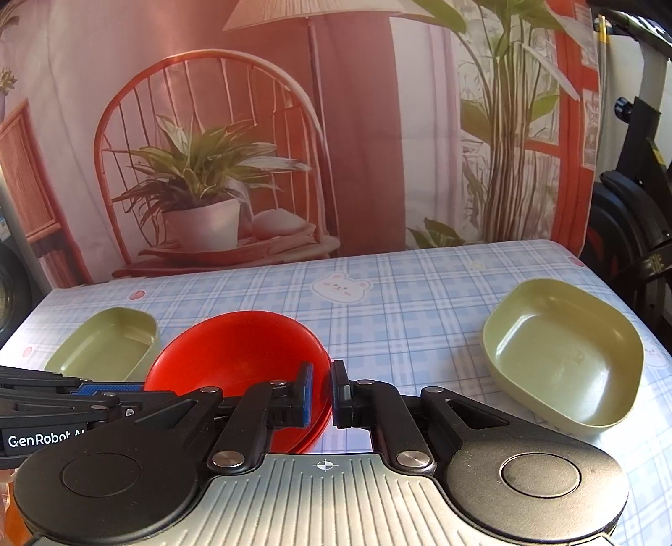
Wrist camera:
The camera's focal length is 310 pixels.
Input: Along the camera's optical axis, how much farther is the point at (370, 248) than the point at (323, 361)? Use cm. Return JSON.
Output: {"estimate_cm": 37.4}
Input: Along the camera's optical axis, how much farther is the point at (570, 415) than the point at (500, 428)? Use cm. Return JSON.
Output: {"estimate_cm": 10.6}
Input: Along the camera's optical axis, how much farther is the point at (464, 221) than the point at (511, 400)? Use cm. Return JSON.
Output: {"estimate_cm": 28.9}
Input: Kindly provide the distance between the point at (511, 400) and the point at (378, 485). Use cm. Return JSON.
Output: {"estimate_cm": 20.1}
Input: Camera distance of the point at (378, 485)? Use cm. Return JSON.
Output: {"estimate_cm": 4.9}
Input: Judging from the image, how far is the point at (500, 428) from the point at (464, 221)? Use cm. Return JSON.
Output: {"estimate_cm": 49.0}
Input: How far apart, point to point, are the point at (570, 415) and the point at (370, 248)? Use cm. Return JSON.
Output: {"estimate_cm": 41.3}
